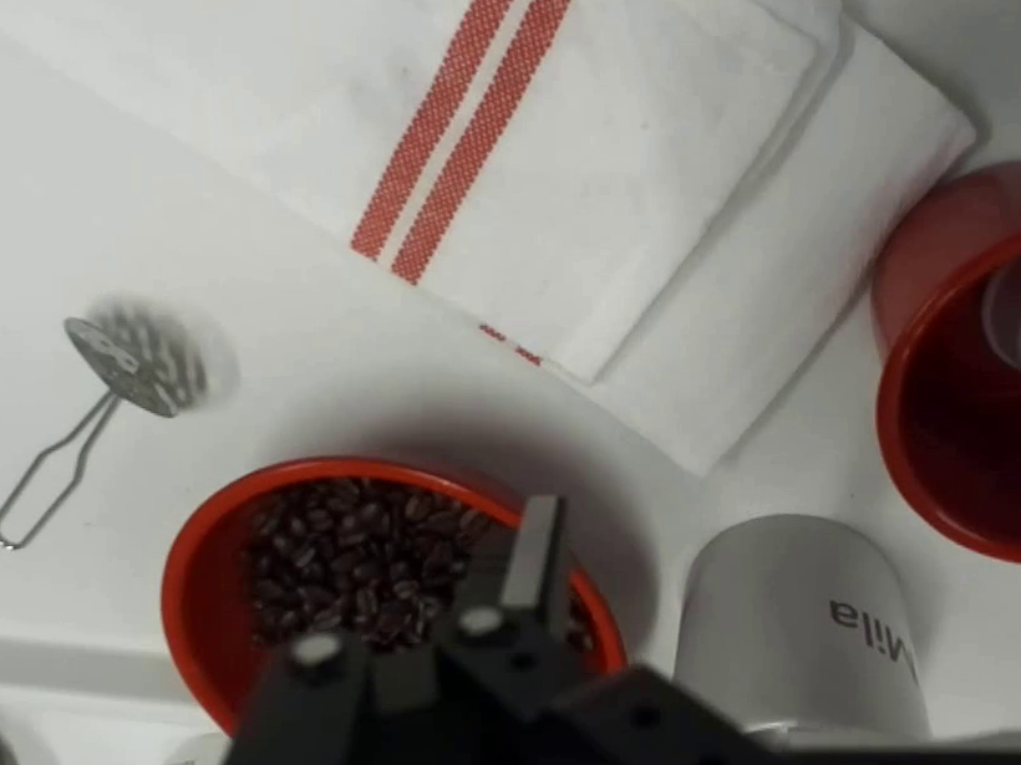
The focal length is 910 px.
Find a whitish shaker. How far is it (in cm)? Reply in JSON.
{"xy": [797, 656], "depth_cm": 26.7}
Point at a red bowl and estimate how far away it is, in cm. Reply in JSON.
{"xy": [1002, 463], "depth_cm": 26.8}
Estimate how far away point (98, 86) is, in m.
0.28
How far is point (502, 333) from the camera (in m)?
0.30
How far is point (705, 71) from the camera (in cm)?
25.0
